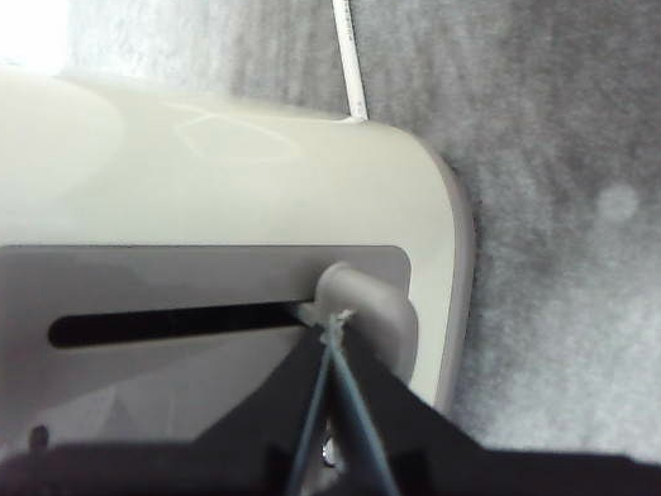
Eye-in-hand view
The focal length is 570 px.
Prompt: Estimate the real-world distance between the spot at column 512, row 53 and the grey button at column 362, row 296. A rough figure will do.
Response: 10 centimetres.

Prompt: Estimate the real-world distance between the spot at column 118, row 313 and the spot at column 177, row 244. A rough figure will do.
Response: 2 centimetres.

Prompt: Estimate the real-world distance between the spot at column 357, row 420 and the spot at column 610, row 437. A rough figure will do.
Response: 10 centimetres.

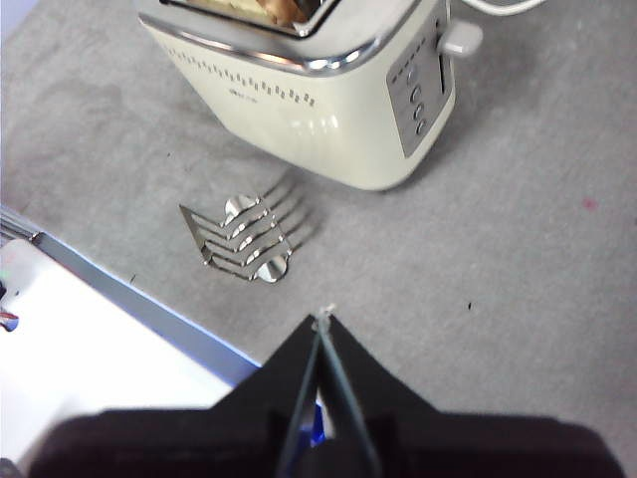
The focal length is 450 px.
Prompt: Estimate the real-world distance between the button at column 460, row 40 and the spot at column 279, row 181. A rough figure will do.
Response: 23 centimetres.

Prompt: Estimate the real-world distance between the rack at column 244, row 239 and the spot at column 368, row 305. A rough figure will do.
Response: 15 centimetres.

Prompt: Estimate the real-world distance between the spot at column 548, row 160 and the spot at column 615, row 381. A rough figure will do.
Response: 19 centimetres.

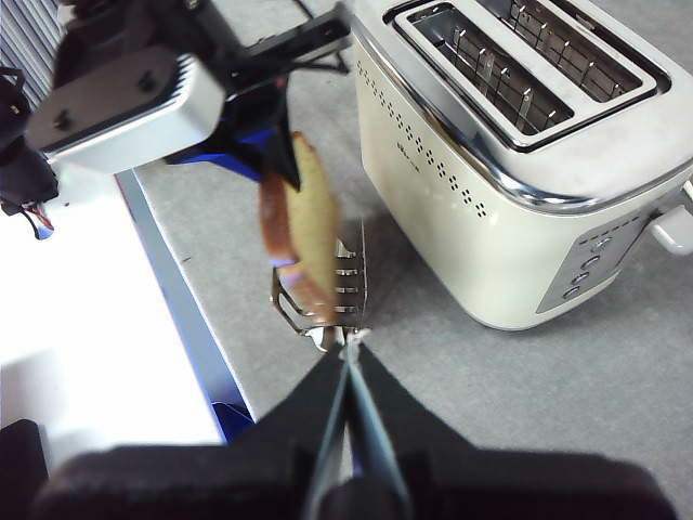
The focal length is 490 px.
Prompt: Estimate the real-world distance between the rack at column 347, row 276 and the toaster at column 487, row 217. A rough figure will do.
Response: 18 centimetres.

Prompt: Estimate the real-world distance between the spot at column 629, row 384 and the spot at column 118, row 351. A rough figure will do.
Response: 42 centimetres.

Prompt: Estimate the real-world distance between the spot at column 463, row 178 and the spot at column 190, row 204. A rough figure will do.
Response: 31 centimetres.

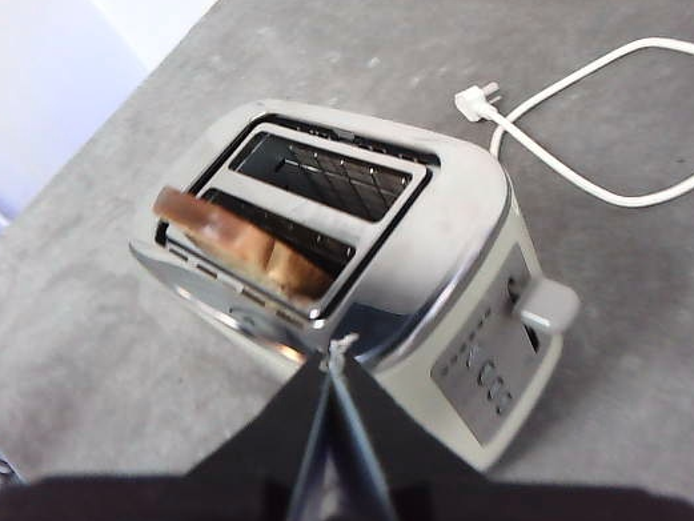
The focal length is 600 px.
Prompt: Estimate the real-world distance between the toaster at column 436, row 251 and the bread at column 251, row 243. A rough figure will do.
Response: 9 centimetres.

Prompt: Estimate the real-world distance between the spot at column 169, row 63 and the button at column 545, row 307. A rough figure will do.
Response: 83 centimetres.

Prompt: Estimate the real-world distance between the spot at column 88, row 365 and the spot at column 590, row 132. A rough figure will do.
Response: 53 centimetres.

